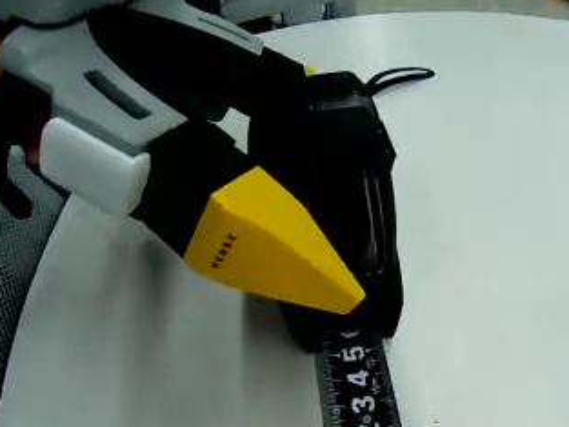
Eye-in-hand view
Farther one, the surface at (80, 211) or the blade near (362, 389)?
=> The surface at (80, 211).
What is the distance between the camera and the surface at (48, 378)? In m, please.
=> 0.171 m.
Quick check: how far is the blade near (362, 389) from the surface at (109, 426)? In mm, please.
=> 118 mm.
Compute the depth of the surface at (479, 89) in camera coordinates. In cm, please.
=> 27.0 cm.
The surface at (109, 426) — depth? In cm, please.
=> 14.4 cm.
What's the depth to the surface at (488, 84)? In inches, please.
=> 10.9 in.
